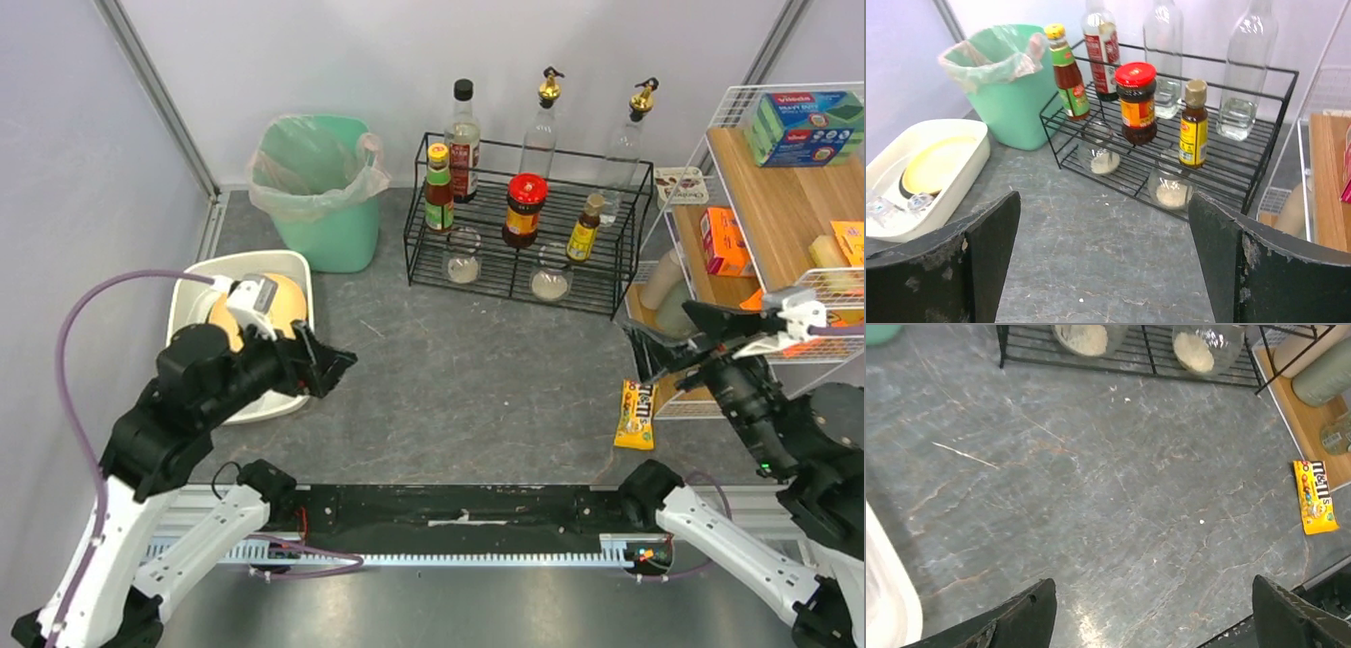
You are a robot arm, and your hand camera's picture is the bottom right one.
[INFO] the candy packet near column 1316, row 495 longest visible dimension: 124mm
[INFO] gripper opening for the candy packet near column 1316, row 495: 55mm
[INFO] measured distance the candy packet near column 1316, row 495 to the kitchen counter near column 1133, row 499: 329mm
[INFO] depth at the candy packet near column 1316, row 495: 631mm
